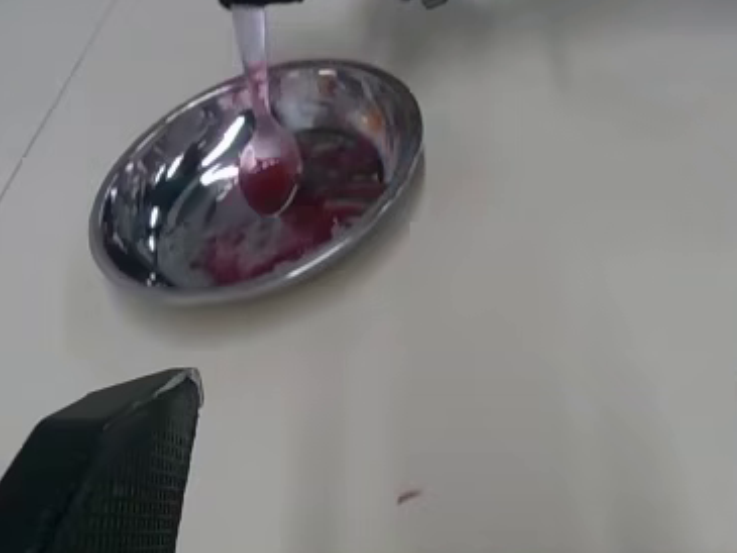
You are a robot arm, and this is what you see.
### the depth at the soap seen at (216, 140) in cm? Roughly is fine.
Not in view

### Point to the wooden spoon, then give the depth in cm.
No wooden spoon in this image

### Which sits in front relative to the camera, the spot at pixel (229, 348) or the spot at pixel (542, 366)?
spot at pixel (542, 366)

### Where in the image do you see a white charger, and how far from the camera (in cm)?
No white charger in view

